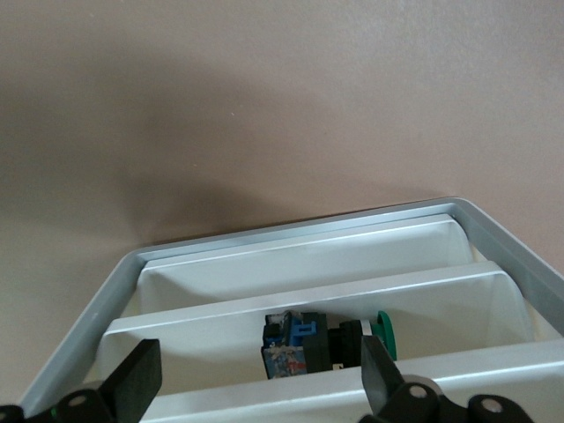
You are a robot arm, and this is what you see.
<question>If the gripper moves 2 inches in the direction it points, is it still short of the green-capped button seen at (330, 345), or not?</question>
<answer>Nope</answer>
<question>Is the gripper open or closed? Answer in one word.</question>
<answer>Open</answer>
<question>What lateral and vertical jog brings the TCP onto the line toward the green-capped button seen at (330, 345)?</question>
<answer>Move the gripper 1.4 inches to the right and 0.5 inches down.</answer>
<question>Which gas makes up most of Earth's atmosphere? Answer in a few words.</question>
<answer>Nitrogen gas</answer>
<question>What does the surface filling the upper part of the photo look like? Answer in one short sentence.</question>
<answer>It is a plain, smooth, beige-brown surface with a soft shadow on it.</answer>
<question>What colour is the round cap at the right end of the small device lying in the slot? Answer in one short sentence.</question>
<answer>The round cap is green.</answer>
